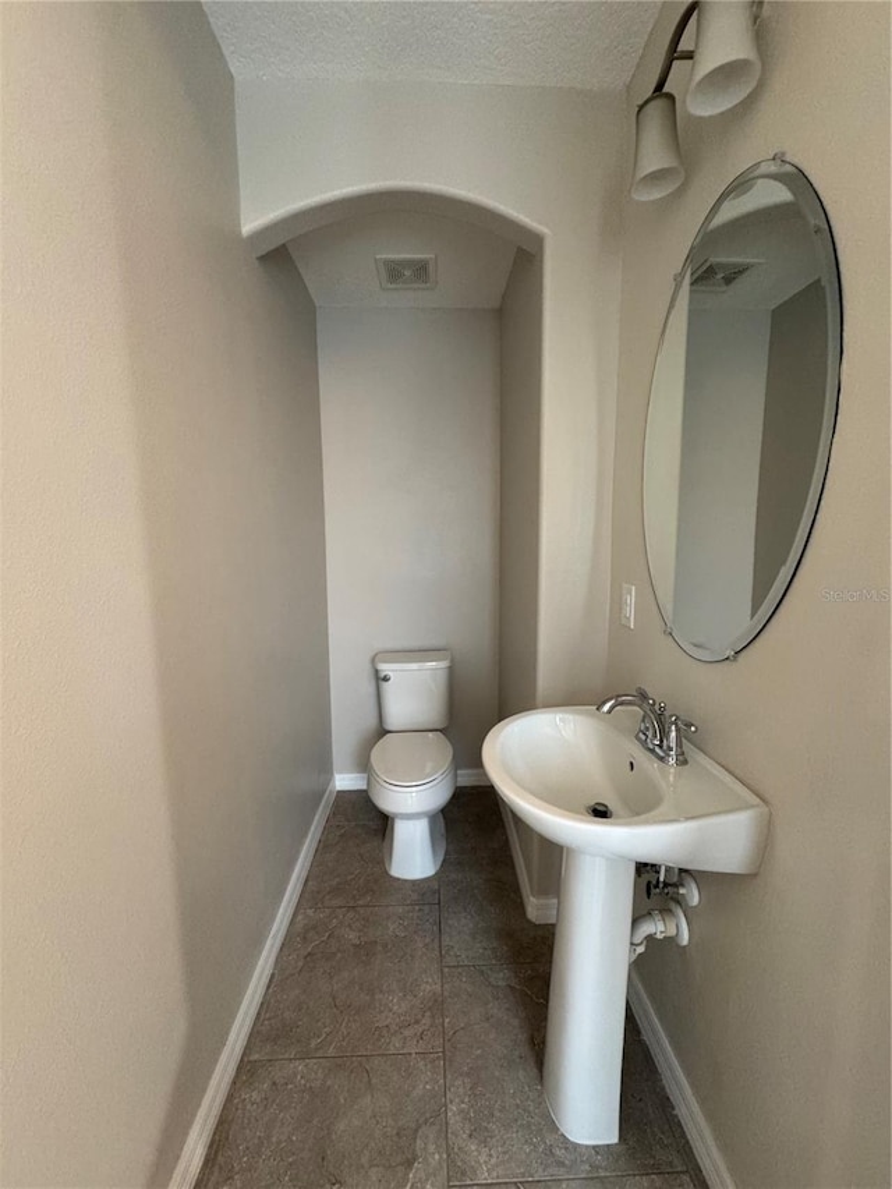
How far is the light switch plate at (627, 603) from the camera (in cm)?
140.1
